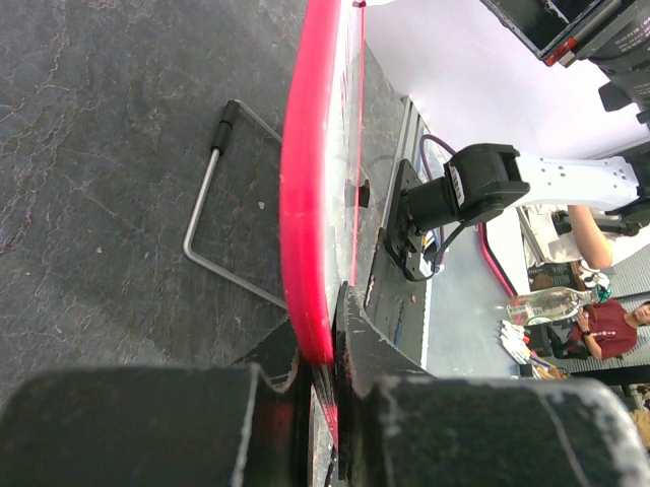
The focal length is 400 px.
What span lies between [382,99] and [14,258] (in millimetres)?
561

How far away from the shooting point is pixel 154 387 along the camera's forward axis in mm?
36

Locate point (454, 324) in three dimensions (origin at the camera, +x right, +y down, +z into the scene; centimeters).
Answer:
(18.3, 11.8, 59.0)

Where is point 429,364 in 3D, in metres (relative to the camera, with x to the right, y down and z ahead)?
(0.117, 0.145, 0.477)

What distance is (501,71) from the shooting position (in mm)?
688

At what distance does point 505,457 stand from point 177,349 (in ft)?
0.726

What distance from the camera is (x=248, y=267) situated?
289mm

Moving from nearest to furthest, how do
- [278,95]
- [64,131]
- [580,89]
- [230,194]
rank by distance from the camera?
[64,131], [230,194], [278,95], [580,89]

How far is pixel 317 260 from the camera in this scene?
0.212 feet

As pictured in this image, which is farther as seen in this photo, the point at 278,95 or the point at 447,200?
the point at 447,200

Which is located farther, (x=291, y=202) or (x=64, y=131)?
(x=64, y=131)

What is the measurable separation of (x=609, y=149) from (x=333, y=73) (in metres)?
0.896

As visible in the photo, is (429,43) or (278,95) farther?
(429,43)

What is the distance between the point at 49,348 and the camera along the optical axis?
17.6cm

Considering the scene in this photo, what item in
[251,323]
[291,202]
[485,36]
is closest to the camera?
[291,202]

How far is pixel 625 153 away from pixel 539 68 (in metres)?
0.227

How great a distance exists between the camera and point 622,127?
2.406ft

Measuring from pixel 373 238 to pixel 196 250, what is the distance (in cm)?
24.5

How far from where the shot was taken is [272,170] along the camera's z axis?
34.6 centimetres

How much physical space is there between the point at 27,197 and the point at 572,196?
0.540 metres

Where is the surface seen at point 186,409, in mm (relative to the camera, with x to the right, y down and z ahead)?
(-13, 15, 35)

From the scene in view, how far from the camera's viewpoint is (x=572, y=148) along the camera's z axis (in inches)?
30.82

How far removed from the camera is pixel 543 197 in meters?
0.482
